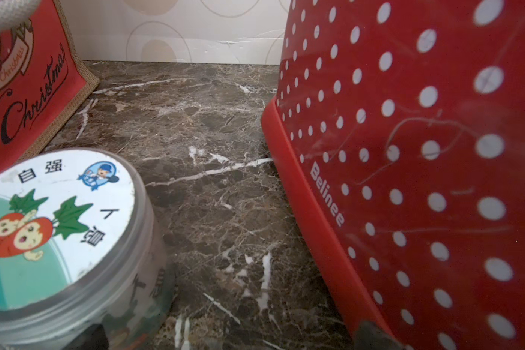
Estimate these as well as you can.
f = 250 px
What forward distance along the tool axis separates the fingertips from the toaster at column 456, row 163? about 1.4 cm
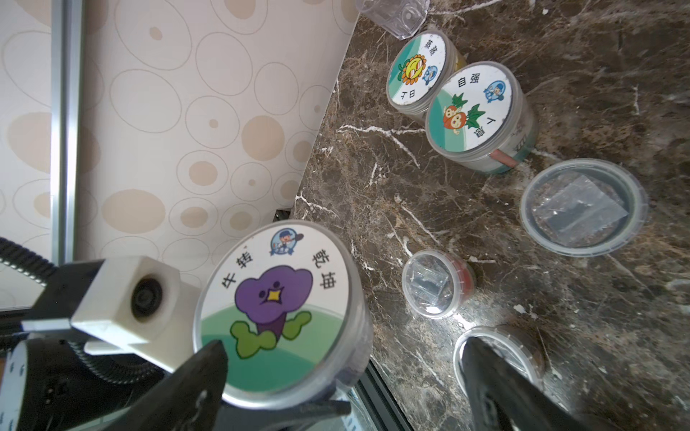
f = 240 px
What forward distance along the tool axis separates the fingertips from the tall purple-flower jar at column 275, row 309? about 3.2 cm
